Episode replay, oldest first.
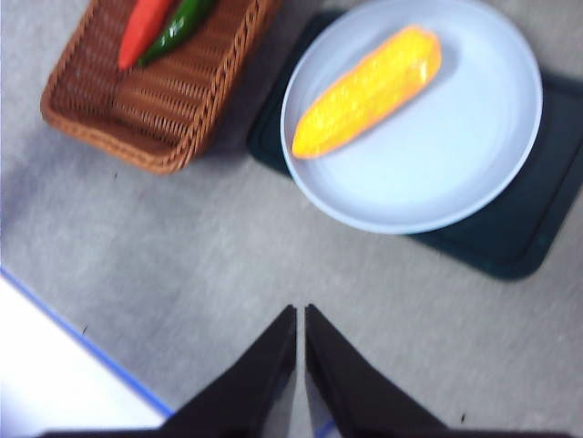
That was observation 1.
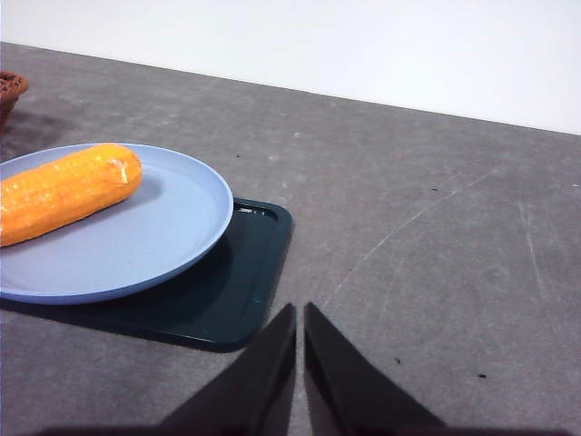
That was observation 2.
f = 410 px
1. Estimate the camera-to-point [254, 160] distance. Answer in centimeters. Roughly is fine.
47 centimetres
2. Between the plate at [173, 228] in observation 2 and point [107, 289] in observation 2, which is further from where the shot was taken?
the plate at [173, 228] in observation 2
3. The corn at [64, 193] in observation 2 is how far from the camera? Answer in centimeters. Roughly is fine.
29 centimetres
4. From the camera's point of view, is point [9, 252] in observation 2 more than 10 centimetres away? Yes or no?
yes
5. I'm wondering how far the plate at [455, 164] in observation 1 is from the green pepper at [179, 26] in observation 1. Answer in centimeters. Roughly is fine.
29 centimetres
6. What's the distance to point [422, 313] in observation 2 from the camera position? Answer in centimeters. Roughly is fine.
30 centimetres
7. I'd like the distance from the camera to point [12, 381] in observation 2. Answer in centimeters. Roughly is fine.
21 centimetres
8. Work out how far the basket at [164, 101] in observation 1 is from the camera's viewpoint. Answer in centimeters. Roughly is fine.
42 centimetres
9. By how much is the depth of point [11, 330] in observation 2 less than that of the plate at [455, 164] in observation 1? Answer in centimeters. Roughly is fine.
9 centimetres
